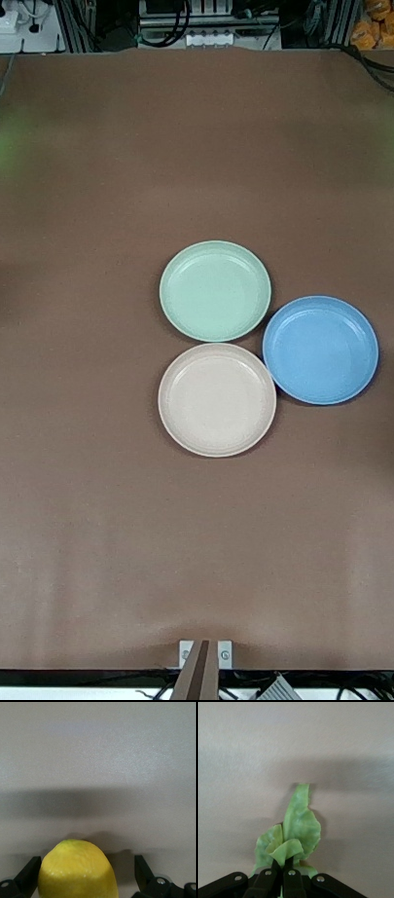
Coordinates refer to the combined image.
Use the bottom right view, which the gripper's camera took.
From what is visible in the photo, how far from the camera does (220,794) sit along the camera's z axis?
163 millimetres

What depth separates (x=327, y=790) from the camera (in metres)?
0.16

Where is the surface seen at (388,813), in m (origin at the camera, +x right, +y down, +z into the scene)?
(0.086, 0.012, 0.159)

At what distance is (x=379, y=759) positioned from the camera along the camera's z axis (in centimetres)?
15.0

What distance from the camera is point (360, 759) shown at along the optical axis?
15.1 centimetres

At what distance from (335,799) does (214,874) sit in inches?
5.78

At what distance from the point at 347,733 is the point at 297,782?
5.9 cm

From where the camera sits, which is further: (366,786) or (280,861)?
(366,786)

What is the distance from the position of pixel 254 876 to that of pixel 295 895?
0.05 meters

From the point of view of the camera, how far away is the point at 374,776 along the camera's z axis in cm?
15.3

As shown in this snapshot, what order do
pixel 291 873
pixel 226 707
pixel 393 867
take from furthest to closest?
pixel 393 867 > pixel 226 707 > pixel 291 873

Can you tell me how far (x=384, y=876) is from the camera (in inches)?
6.77

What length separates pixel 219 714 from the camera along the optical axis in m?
0.15

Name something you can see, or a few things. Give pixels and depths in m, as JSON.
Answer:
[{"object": "crumpled lettuce", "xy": [298, 825], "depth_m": 0.153}]

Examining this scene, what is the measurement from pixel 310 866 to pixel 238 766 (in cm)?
11.6

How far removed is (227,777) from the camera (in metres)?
0.16

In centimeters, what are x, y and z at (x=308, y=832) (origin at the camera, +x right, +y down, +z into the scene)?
(1.1, 2.9, 15.4)

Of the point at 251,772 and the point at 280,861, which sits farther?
the point at 251,772
